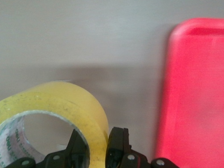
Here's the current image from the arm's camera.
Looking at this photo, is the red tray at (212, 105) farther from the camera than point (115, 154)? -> yes
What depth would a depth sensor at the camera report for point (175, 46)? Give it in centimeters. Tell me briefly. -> Point (175, 46) appears at a camera distance of 25.8 centimetres.
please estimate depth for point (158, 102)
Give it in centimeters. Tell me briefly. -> Point (158, 102) sits 30.8 centimetres from the camera.
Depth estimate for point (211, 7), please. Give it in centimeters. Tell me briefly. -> Seen from the camera, point (211, 7) lies at a depth of 27.6 centimetres.
